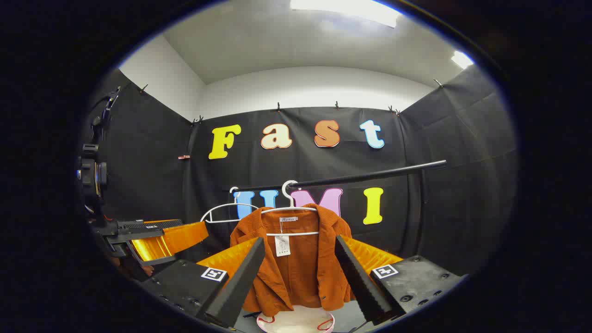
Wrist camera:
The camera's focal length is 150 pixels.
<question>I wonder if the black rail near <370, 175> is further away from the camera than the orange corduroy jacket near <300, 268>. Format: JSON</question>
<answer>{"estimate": false}</answer>
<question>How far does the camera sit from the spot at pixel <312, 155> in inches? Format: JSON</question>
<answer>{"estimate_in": 40.8}</answer>
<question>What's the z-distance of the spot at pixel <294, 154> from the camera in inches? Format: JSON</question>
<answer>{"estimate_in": 40.9}</answer>
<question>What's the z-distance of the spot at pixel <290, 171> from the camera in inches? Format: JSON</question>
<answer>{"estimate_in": 39.6}</answer>
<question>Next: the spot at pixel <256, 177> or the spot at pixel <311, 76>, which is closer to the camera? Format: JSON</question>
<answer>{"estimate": "spot at pixel <256, 177>"}</answer>
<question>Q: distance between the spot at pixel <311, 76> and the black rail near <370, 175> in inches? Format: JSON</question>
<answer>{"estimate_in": 79.5}</answer>
